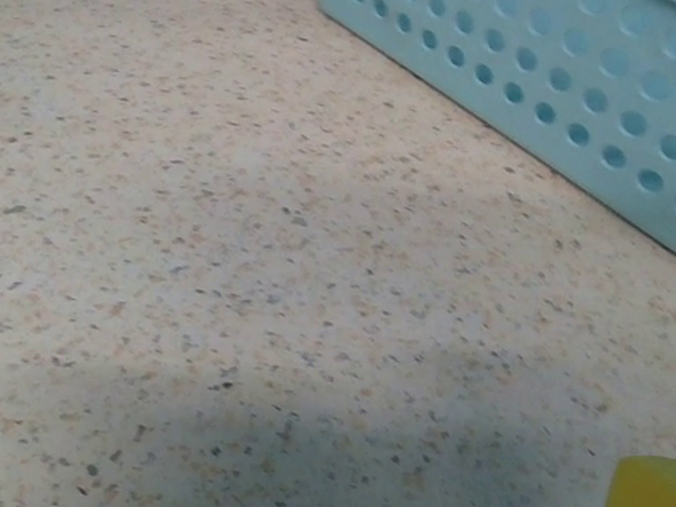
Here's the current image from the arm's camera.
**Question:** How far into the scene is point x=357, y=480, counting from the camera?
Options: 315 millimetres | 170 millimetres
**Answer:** 170 millimetres

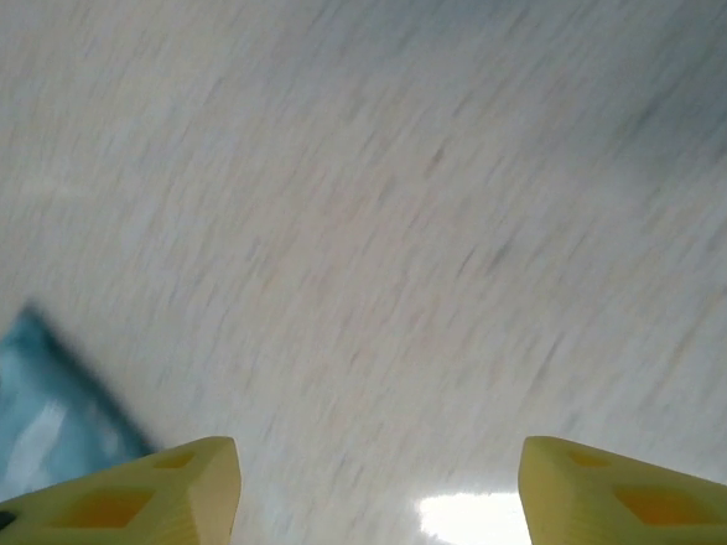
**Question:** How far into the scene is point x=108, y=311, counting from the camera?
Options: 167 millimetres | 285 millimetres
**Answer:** 285 millimetres

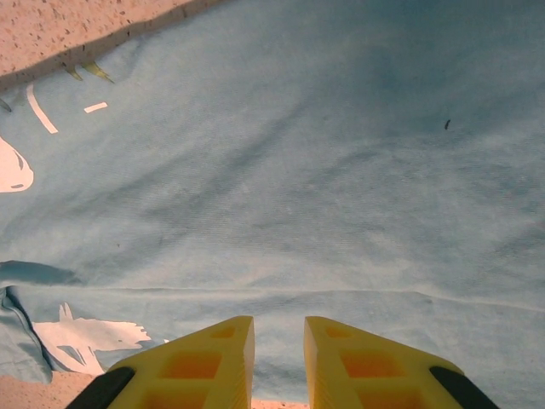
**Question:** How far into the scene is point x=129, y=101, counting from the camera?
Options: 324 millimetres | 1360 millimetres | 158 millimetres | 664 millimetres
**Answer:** 158 millimetres

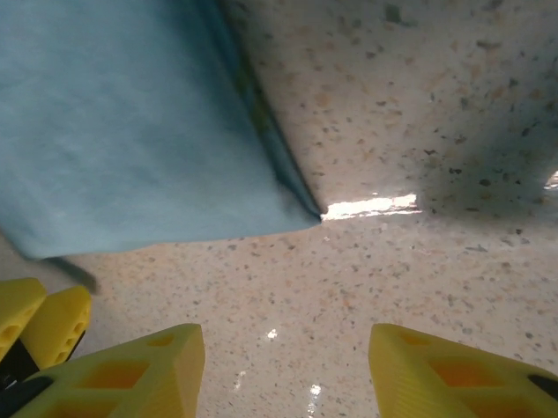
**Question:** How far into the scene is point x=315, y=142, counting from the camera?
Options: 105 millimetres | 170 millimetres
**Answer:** 105 millimetres

